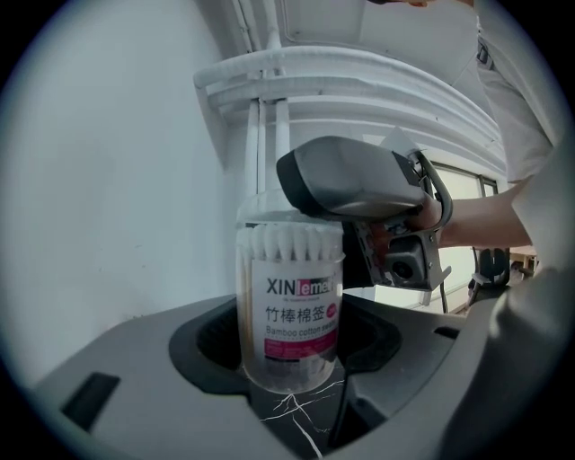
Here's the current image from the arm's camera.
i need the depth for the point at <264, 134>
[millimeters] I'd estimate 812 millimeters.
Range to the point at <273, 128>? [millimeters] 957 millimeters from the camera.
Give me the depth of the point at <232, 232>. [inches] Its depth is about 40.2 inches.
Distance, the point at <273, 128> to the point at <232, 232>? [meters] About 0.908 meters apart.
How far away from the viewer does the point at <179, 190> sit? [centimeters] About 59.0 centimeters.
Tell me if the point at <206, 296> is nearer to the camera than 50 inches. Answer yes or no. yes
